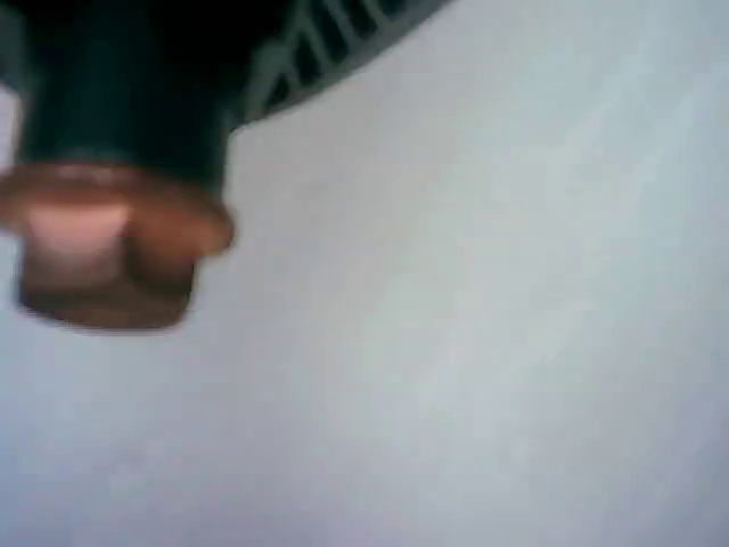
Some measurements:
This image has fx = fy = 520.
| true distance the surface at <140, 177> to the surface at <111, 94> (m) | 0.011 |
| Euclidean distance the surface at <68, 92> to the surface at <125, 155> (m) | 0.010 |
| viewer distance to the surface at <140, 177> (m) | 0.059 |
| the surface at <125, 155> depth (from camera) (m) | 0.059 |
